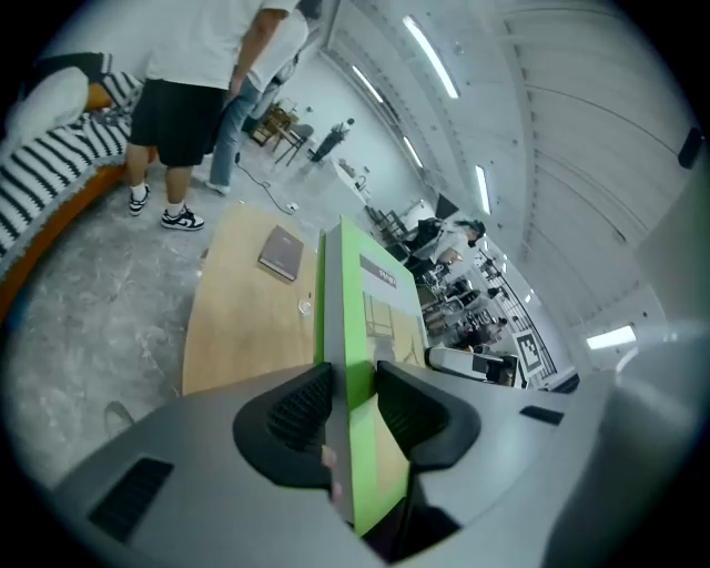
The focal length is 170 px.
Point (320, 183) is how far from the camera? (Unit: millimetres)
2910
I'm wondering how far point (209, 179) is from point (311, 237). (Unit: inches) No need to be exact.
48
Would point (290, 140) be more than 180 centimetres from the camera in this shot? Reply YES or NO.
YES
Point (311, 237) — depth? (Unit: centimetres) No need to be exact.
194
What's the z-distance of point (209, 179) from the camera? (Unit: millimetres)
1017
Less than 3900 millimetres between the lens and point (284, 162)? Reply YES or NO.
YES
